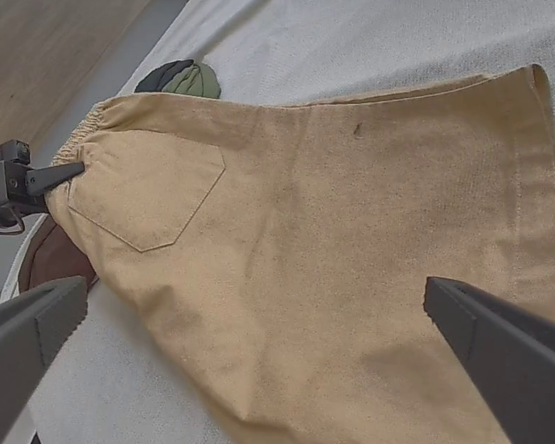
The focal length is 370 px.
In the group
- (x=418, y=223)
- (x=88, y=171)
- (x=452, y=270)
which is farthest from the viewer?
(x=88, y=171)

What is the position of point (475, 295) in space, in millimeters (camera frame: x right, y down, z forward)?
(47, 20, 87)

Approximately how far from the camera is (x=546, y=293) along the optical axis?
155mm

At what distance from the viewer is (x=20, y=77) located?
78.7 centimetres

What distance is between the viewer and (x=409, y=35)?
0.289 meters

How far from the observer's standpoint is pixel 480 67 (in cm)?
22.5

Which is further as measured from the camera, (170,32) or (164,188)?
(170,32)

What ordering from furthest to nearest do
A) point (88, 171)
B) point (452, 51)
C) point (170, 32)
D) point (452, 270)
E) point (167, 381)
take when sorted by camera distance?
point (170, 32), point (88, 171), point (167, 381), point (452, 51), point (452, 270)

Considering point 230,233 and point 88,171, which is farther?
point 88,171

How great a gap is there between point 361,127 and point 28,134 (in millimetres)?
910

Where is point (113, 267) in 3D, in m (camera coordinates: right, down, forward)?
(-0.139, 0.044, 0.311)

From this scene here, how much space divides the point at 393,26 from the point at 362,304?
254mm

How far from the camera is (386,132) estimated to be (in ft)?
0.821

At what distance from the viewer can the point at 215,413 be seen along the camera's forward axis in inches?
9.31

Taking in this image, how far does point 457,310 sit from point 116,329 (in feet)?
1.259

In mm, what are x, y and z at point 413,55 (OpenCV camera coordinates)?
(116, -131, 275)

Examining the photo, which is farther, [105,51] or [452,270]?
[105,51]

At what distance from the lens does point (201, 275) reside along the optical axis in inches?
11.39

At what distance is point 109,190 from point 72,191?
47 millimetres

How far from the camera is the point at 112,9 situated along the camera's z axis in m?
0.917

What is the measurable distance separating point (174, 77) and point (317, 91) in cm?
30.9

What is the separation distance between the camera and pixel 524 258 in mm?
167

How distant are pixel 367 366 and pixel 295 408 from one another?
43mm
